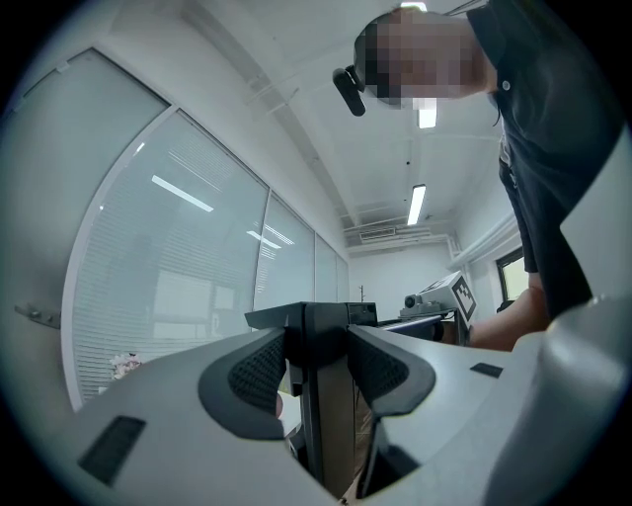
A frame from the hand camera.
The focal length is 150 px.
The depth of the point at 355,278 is 352.2cm.
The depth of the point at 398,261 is 330.0cm.
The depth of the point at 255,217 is 119.4cm.
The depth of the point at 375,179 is 236.3cm.
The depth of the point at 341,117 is 146.1cm.
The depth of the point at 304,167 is 215.9cm.
